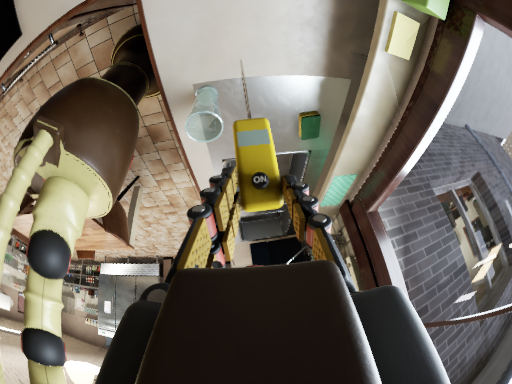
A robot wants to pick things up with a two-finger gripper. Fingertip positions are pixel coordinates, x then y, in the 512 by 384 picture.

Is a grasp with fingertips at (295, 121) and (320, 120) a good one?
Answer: Yes

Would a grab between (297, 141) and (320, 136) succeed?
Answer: No

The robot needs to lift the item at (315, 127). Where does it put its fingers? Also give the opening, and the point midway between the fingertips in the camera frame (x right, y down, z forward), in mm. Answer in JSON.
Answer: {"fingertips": [[295, 119], [321, 114]], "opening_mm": 90, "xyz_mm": [167, -239, 569]}

